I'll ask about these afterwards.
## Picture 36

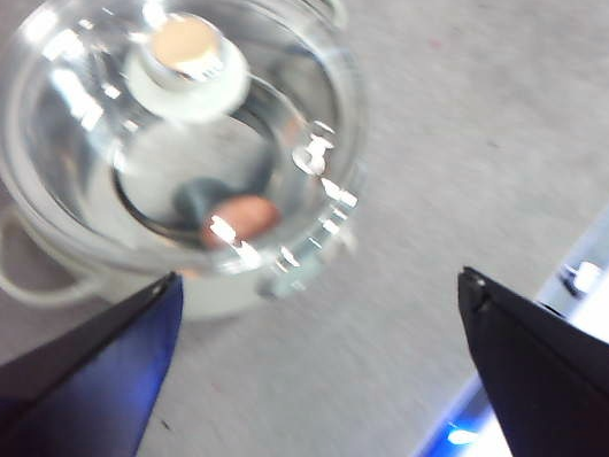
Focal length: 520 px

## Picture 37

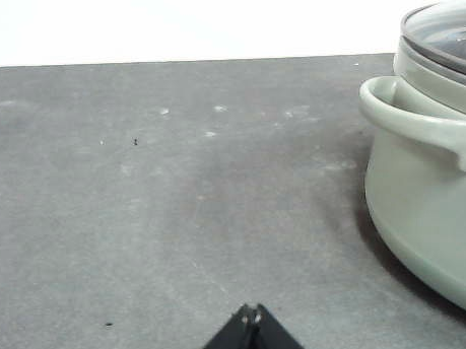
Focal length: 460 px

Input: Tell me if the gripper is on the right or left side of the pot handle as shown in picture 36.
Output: right
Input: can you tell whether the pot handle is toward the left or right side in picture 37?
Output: right
